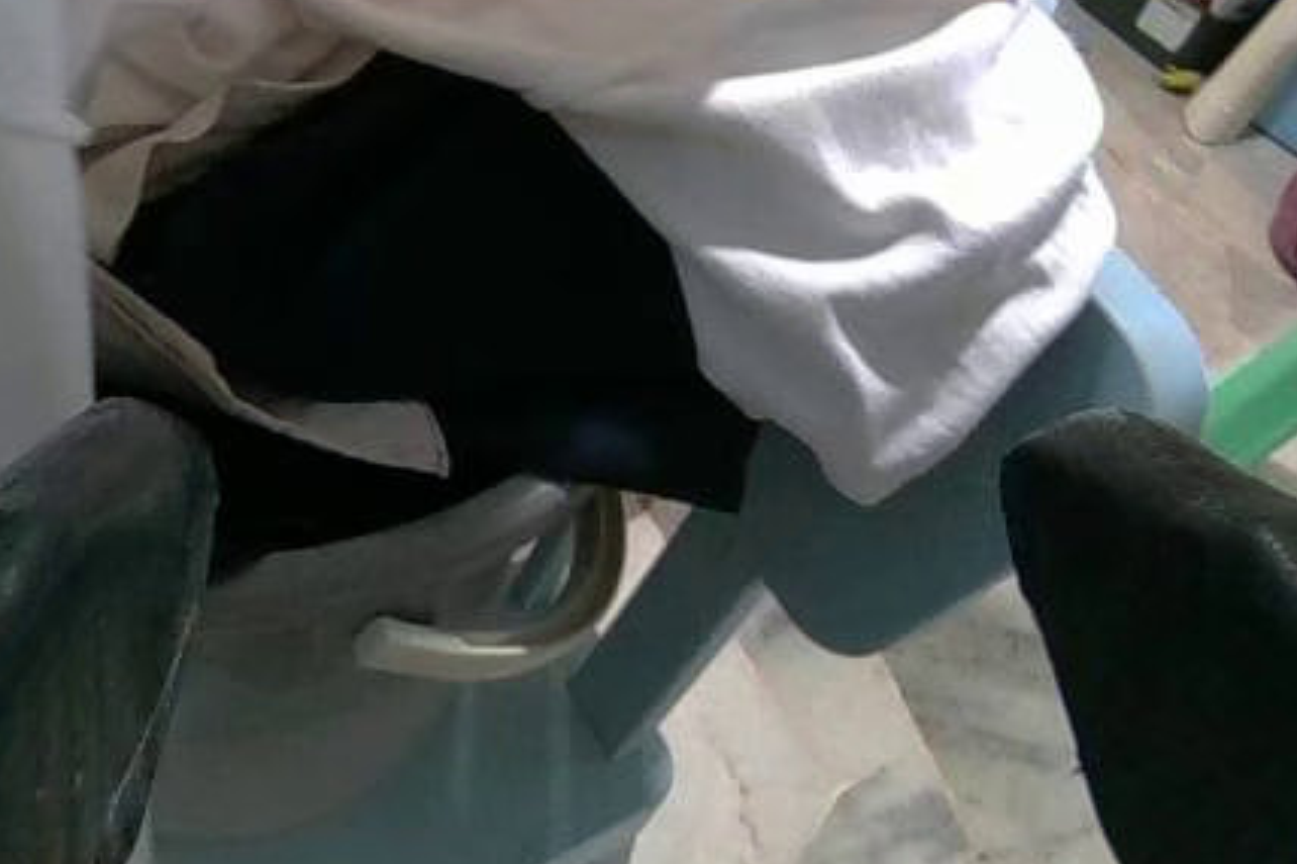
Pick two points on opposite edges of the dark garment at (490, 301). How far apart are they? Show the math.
Physical span ≈ 14.9 cm
Opposite edges: (235, 156), (746, 447)
Span in pixels = √((746 − 235)² + (447 − 156)²) = 588 px
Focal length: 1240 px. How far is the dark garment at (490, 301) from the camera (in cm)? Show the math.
Depth = focal length × physical span / span in pixels = 1240 × 14.9 / 588 = 31.4 cm
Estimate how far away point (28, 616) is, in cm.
6.7
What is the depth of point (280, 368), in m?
0.306
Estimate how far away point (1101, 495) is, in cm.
8.7
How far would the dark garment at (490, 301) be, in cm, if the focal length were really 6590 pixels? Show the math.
Depth = focal length × physical span / span in pixels = 6590 × 14.9 / 588 = 167.0 cm
